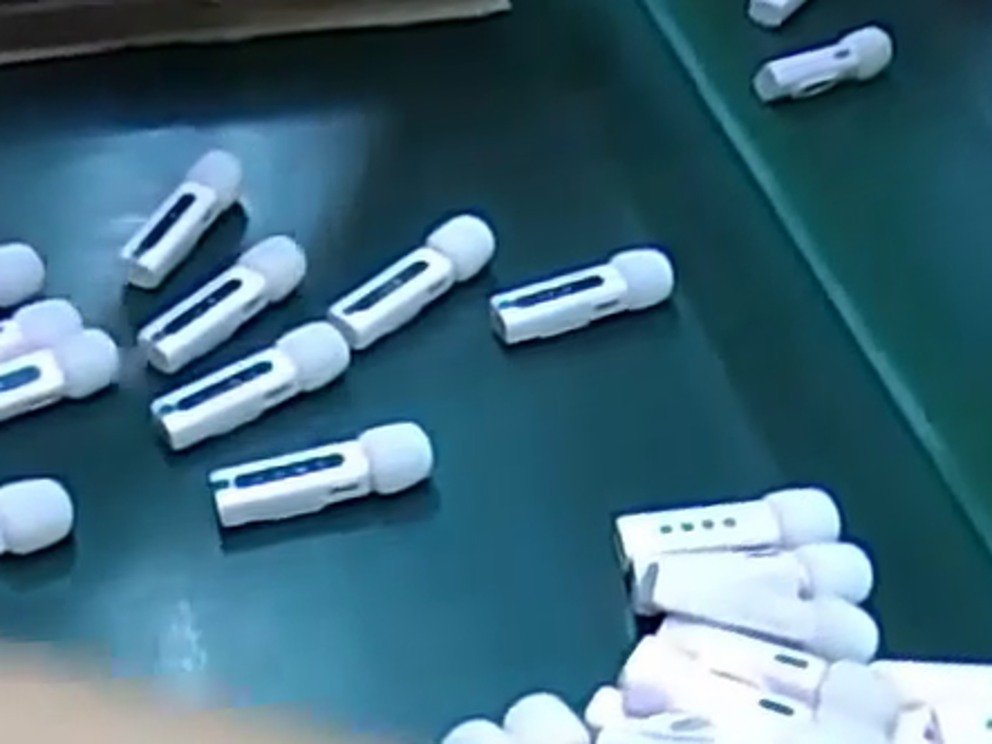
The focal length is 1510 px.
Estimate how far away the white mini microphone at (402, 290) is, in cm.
50.4
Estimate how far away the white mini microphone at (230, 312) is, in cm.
49.9
